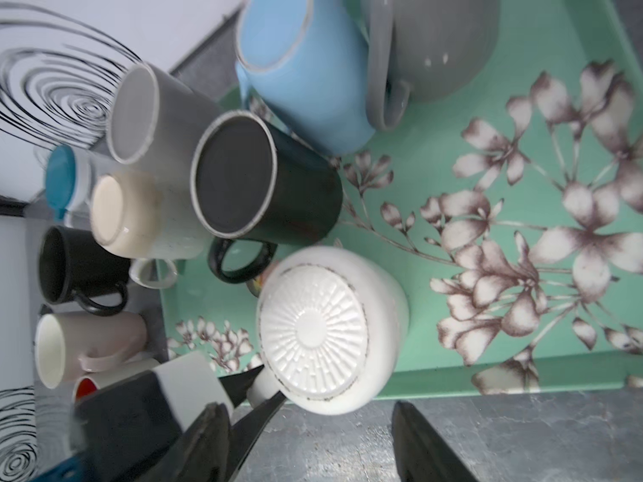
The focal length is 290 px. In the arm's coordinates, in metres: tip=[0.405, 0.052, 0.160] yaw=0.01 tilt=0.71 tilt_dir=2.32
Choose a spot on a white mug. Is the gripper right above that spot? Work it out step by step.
White mug: pixel (82, 342)
Spot straight below the gripper: (367, 362)
Gap right in the image ≈ -0.350 m
Gap up in the image ≈ -0.034 m (measured parallel to the ground, though from here the point appears above the landing spot)
Image right, in the arm's axes = (cos(yaw), sin(yaw)) = (cos(0.01), sin(0.01)) = (1.000, 0.010)
Image up, in the arm's axes = (-sin(yaw), cos(yaw)) = (-0.010, 1.000)
Move = gap right * image right + gap up * image up = -0.350 * (1.000, 0.010) + (-0.034) * (-0.010, 1.000) = (-0.350, -0.038) m
Goal = tip + move = (0.405, 0.052) + (-0.350, -0.038) = (0.055, 0.014) m
Length of the move = sqrt((-0.350)^2 + (-0.038)^2) = 0.352 m
Lined up (within 0.02 m)? 0.352 >= 0.02, so no
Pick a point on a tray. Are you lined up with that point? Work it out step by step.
Tray: pixel (585, 275)
Spot straight below the gripper: (367, 362)
Gap right in the image ≈ 0.106 m
Gap up in the image ≈ 0.040 m
Image right, in the arm's axes = (cos(yaw), sin(yaw)) = (cos(0.01), sin(0.01)) = (1.000, 0.010)
Image up, in the arm's axes = (-sin(yaw), cos(yaw)) = (-0.010, 1.000)
Move = gap right * image right + gap up * image up = 0.106 * (1.000, 0.010) + 0.040 * (-0.010, 1.000) = (0.106, 0.041) m
Goal = tip + move = (0.405, 0.052) + (0.106, 0.041) = (0.511, 0.093) m
Length of the move = sqrt(0.106^2 + 0.041^2) = 0.114 m
Lined up (within 0.02 m)? 0.114 >= 0.02, so no
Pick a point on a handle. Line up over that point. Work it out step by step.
Handle: pixel (230, 275)
Spot straight below the gripper: (367, 362)
Gap right in the image ≈ -0.131 m
Gap up in the image ≈ 0.039 m
Image right, in the arm's axes = (cos(yaw), sin(yaw)) = (cos(0.01), sin(0.01)) = (1.000, 0.010)
Image up, in the arm's axes = (-sin(yaw), cos(yaw)) = (-0.010, 1.000)
Move = gap right * image right + gap up * image up = -0.131 * (1.000, 0.010) + 0.039 * (-0.010, 1.000) = (-0.131, 0.038) m
Goal = tip + move = (0.405, 0.052) + (-0.131, 0.038) = (0.274, 0.090) m
Length of the move = sqrt((-0.131)^2 + 0.038^2) = 0.136 m
Already lined up (within 0.02 m)? 0.136 >= 0.02, so no
